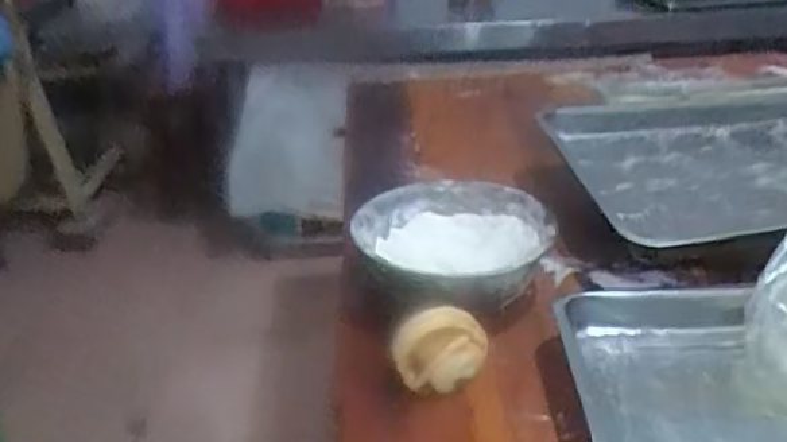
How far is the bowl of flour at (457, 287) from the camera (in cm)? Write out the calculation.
Edges: (348, 223), (551, 246)
Actual size ≈ 24.1 cm
Size in pixels = √((551 - 348)² + (246 - 223)²) = 204 px
Focal length ≈ 760 px
Distance = focal length × actual size / size in pixels = 760 × 24.1 / 204 = 89.8 cm
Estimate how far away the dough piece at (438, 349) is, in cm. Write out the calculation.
Edges: (389, 349), (488, 349)
Actual size ≈ 9.5 cm
Size in pixels = 488 - 389 = 99 px
Distance = focal length × actual size / size in pixels = 760 × 9.5 / 99 = 72.9 cm
